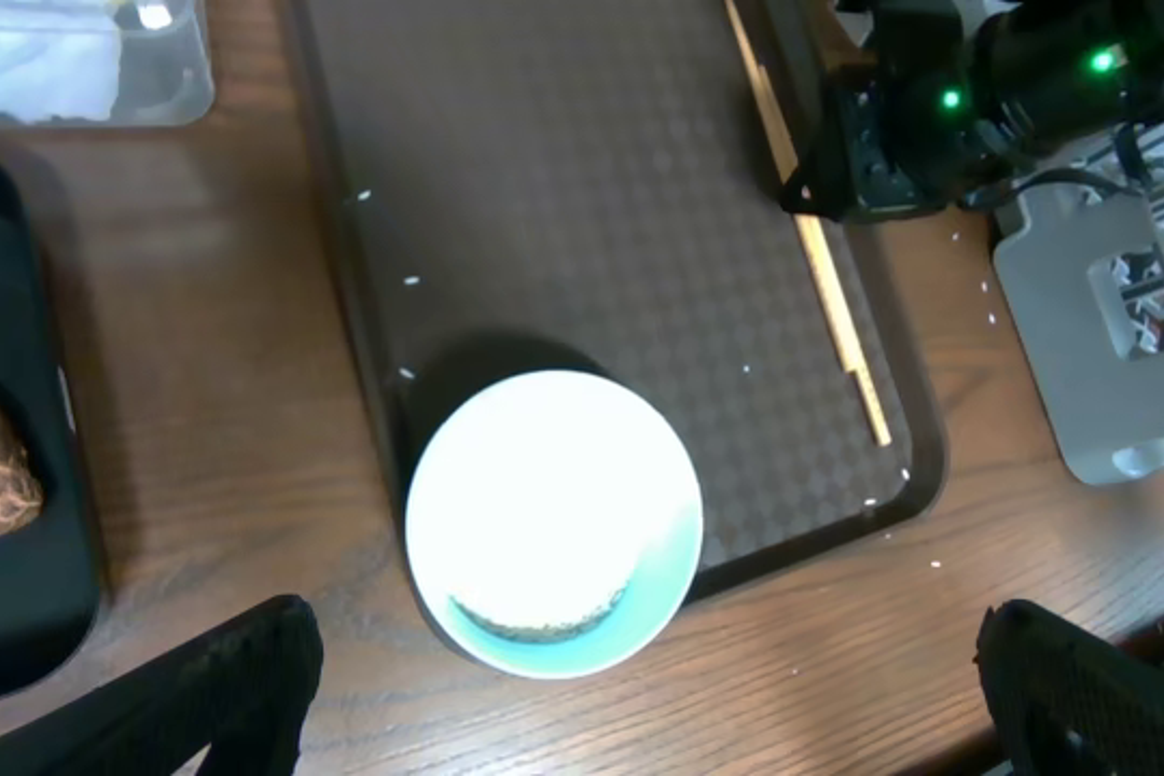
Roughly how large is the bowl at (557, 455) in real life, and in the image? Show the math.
True span ≈ 11.9 cm
Edges: (553, 371), (553, 677)
Span in the image = 677 − 371 = 306 px
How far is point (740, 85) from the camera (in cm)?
42.3
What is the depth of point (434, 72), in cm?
34.7
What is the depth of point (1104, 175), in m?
0.414
